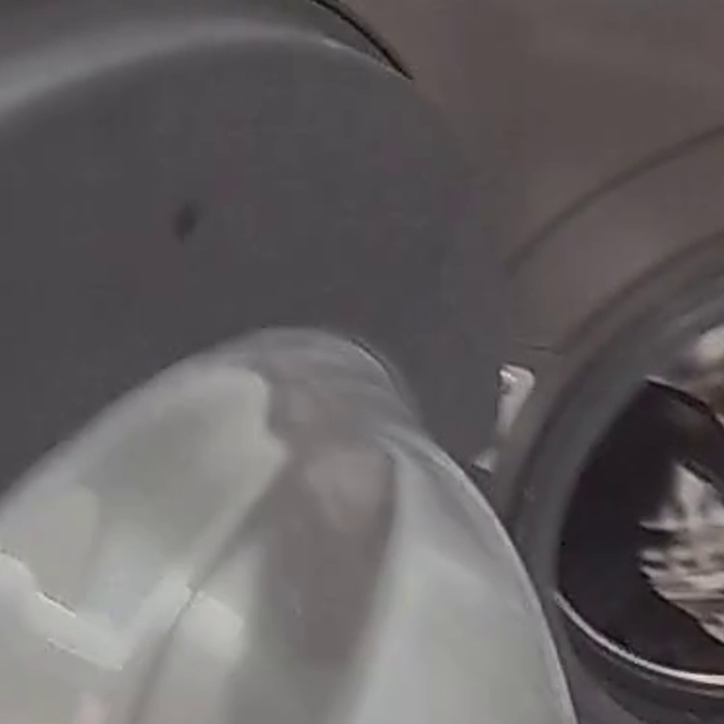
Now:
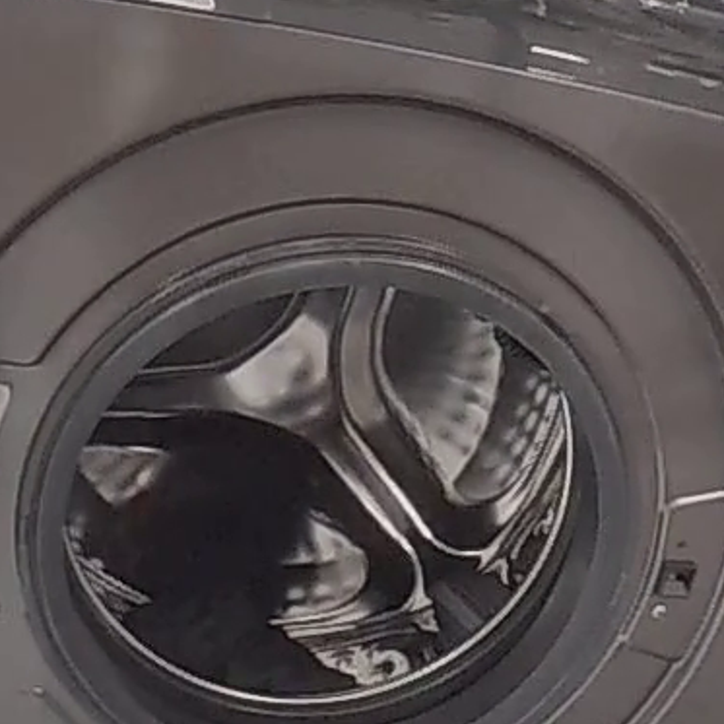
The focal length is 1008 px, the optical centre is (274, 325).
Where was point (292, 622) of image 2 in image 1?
[659, 584]
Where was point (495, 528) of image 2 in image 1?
out of view
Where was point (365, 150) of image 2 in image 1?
out of view
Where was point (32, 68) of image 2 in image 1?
[600, 51]
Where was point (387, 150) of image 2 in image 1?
out of view
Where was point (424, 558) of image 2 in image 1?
out of view
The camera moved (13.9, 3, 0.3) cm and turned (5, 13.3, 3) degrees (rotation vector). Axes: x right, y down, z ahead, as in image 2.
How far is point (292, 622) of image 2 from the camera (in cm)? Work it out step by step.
Match in image 1: (659, 584)
Lens distortion: too large to triangulate
Depth by eye ≈ 85.3 cm
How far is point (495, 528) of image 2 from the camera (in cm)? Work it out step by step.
Match in image 1: out of view, so can't triangulate
Depth by eye ≈ 84.8 cm
